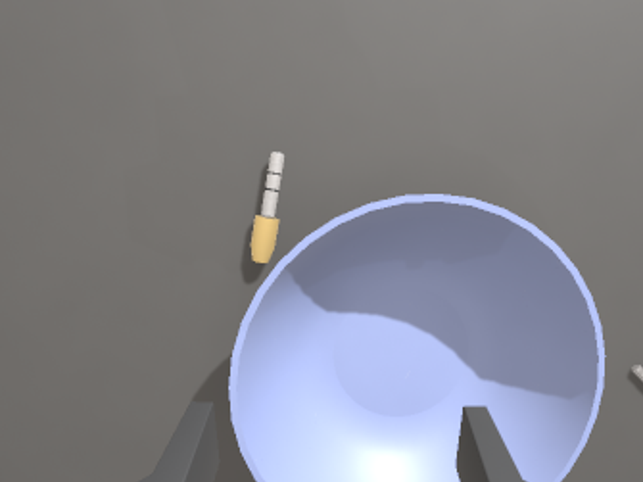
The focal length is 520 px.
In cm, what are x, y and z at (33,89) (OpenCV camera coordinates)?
(-12.5, -6.6, 23.4)

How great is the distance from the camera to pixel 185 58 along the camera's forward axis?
0.776 feet

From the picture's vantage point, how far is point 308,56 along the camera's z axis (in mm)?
240

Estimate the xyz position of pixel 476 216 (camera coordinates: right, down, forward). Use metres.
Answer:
(0.065, -0.010, 0.213)

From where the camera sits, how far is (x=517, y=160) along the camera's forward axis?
252mm

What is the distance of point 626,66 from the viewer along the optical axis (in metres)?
0.250

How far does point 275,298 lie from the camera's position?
21.8 centimetres

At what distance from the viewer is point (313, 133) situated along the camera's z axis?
244mm

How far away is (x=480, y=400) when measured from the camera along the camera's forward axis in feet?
0.848

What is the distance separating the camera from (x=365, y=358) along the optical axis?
0.256m

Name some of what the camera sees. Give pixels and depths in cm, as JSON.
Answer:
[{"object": "bowl", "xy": [405, 363], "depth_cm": 25.8}, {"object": "plug", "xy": [267, 219], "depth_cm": 23.7}]
